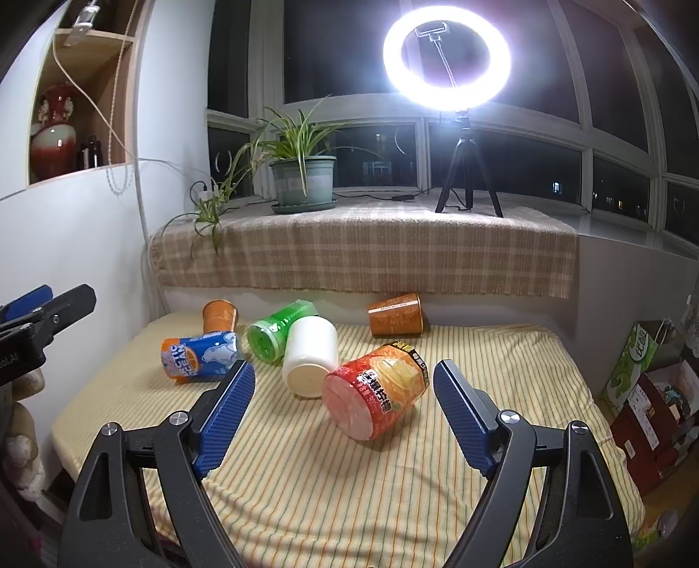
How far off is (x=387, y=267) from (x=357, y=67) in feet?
3.40

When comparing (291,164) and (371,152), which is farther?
(371,152)

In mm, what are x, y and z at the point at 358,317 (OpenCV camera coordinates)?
(24, 52, 488)

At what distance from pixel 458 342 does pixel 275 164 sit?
0.49 metres

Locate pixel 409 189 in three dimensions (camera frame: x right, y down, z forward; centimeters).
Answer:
(27.6, -42.5, 107.1)

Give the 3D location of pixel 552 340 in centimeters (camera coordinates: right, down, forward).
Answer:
(36.3, 9.0, 36.1)

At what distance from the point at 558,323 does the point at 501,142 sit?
0.91 metres

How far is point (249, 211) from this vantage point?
66.3 cm

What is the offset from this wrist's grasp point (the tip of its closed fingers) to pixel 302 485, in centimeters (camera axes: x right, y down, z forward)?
(-4.2, 15.2, 7.7)

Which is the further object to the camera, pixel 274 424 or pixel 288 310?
pixel 288 310

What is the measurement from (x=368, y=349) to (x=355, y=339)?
0.115ft

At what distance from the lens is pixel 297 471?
0.727ft

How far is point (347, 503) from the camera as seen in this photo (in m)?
0.18

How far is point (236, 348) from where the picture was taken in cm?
34.8

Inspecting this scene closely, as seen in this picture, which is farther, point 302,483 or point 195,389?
point 195,389

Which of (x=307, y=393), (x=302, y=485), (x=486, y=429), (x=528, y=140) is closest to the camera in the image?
(x=486, y=429)

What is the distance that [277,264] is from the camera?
477 mm

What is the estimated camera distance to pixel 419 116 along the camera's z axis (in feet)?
2.98

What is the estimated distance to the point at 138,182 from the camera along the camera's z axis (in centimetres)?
46.5

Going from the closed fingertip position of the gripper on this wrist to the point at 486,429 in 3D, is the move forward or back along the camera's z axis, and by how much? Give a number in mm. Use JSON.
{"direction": "back", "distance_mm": 64}

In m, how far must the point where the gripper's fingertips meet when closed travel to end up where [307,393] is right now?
0.21

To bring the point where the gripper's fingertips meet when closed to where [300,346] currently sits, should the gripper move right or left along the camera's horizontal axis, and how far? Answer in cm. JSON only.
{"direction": "left", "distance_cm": 5.4}

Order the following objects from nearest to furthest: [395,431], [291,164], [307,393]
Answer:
1. [395,431]
2. [307,393]
3. [291,164]

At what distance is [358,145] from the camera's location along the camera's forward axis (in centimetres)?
105.3

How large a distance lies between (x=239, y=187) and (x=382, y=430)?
1.16 meters

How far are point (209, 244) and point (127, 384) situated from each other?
315mm

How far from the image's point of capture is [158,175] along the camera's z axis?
524mm
